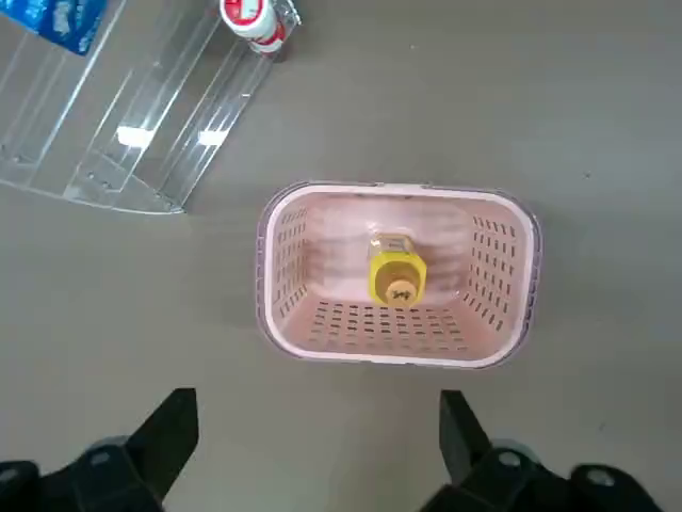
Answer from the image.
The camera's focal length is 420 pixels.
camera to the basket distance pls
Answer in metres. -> 0.473
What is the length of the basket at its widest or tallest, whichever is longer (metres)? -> 0.300
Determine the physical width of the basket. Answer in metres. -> 0.201
